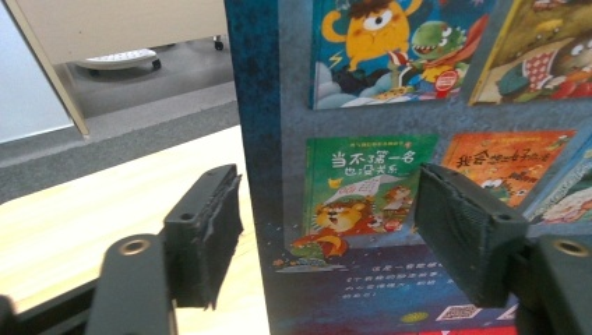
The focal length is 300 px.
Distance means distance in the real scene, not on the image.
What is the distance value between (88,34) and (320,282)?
1.391 meters

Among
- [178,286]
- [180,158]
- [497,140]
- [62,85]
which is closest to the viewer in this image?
[178,286]

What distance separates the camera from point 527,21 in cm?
7.2

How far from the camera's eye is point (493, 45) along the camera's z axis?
76mm

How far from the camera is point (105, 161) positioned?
3.986 ft

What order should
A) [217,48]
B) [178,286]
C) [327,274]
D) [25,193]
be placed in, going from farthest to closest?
[217,48]
[25,193]
[327,274]
[178,286]

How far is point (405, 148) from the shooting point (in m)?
0.092

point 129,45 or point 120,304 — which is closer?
point 120,304

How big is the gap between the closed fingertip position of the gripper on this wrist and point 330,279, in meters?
0.057

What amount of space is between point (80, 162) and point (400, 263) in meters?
1.404

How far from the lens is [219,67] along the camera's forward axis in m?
1.850

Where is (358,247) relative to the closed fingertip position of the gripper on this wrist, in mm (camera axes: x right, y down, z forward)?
(16, 28, 16)

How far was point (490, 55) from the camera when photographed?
0.077 metres

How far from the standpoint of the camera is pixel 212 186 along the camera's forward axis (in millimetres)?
83

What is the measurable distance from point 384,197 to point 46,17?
4.585 ft

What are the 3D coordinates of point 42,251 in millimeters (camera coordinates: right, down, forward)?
(-248, 84, 294)

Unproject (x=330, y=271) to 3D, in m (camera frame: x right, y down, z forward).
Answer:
(0.016, 0.048, 0.139)

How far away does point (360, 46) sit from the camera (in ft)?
0.242

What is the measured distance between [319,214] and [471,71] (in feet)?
0.214

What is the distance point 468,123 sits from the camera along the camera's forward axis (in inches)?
3.58

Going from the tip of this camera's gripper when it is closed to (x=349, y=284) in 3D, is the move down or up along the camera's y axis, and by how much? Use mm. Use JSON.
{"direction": "down", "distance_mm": 51}

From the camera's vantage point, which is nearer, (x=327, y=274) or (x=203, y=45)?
(x=327, y=274)

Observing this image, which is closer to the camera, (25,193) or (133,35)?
(25,193)

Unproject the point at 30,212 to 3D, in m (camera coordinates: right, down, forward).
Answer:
(-0.288, 0.050, 0.326)

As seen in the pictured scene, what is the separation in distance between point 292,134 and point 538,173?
0.090 meters

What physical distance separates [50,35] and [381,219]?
1.411m

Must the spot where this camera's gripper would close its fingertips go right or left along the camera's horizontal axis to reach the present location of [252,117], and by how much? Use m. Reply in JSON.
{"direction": "left", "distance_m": 0.023}
